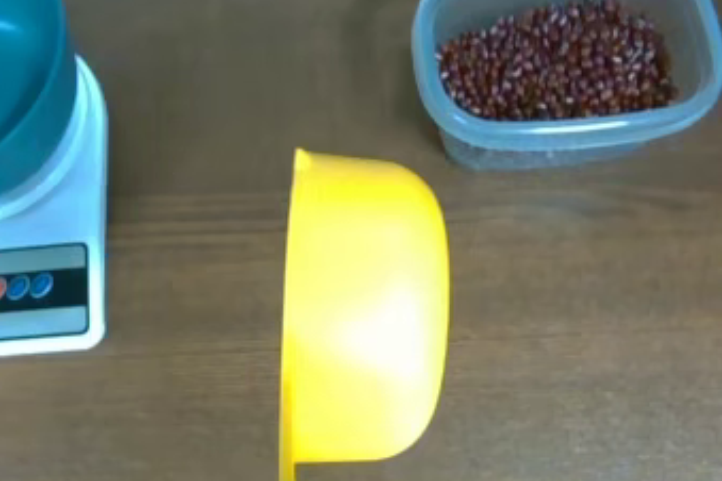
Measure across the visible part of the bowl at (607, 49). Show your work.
Actual size ≈ 16.3 cm
Edges: (417, 77), (720, 33)
Size in pixels = √((720 − 417)² + (77 − 33)²) = 306 px
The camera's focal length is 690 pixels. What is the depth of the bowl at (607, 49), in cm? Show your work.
Depth = focal length × actual size ÷ size in pixels = 690 × 16.3 ÷ 306 = 36.8 cm
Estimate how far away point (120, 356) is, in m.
0.414
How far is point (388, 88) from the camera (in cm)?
45.7
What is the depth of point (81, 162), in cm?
42.9
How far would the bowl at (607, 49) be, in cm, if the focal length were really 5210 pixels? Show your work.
Depth = focal length × actual size ÷ size in pixels = 5210 × 16.3 ÷ 306 = 277.5 cm
